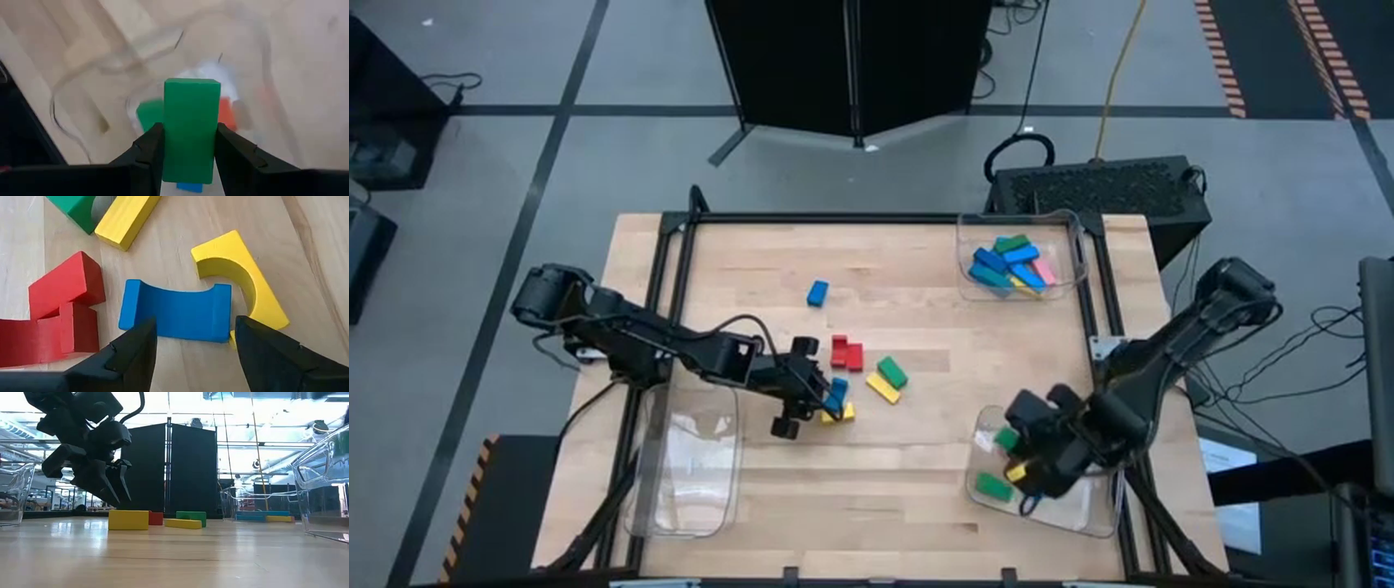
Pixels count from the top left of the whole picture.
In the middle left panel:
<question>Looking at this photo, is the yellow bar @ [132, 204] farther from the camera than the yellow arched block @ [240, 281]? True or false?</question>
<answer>true</answer>
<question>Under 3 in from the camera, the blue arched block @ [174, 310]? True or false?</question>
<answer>false</answer>
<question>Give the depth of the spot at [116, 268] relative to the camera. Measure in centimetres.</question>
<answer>about 17 cm</answer>
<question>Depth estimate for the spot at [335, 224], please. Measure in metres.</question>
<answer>about 0.15 m</answer>
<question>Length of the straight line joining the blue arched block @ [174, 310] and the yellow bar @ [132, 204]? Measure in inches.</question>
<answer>about 3 in</answer>
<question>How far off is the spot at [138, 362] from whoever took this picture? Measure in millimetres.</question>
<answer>about 72 mm</answer>
